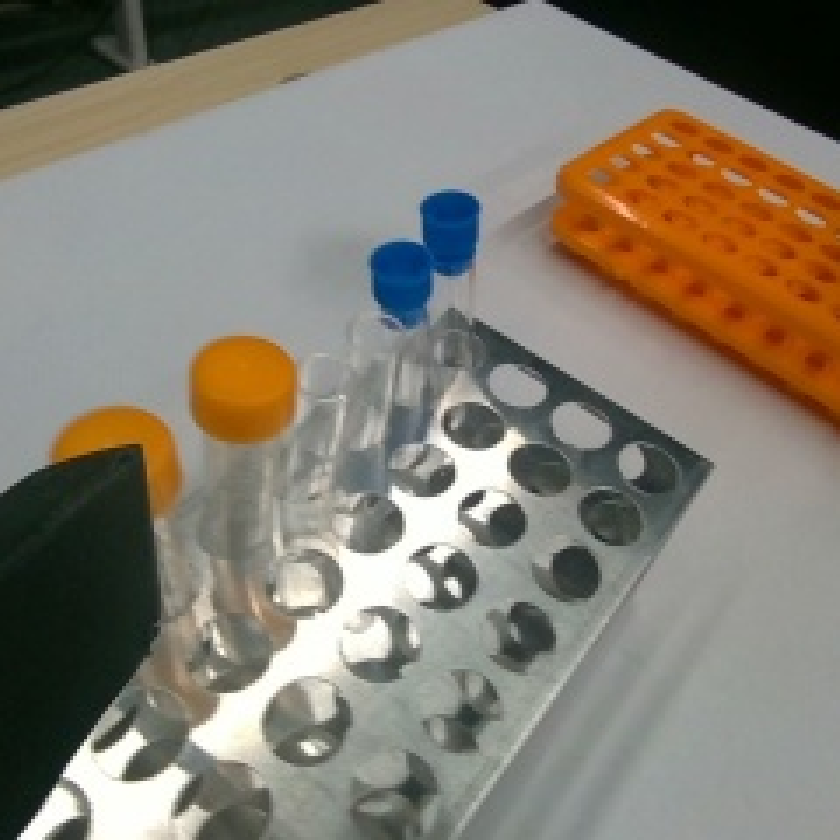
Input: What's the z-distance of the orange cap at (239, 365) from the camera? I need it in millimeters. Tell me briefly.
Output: The orange cap at (239, 365) sits about 150 mm away.
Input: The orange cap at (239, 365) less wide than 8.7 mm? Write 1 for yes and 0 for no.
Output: 0
